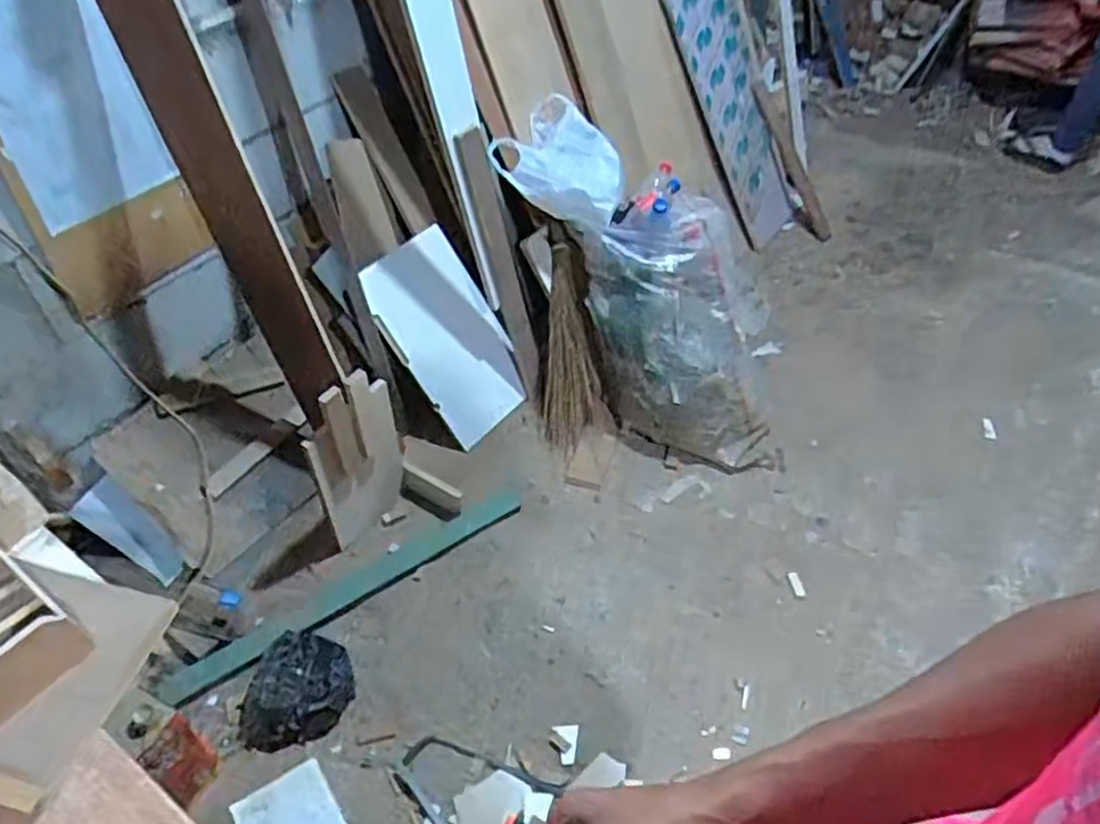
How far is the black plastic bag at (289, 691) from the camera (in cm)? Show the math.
Endpoints: (295, 631), (295, 745)
Real size ≈ 22.4 cm
Size in the image = 745 − 631 = 114 px
Focal length ≈ 750 px
Distance = focal length × real size / size in the image = 750 × 22.4 / 114 = 147.4 cm
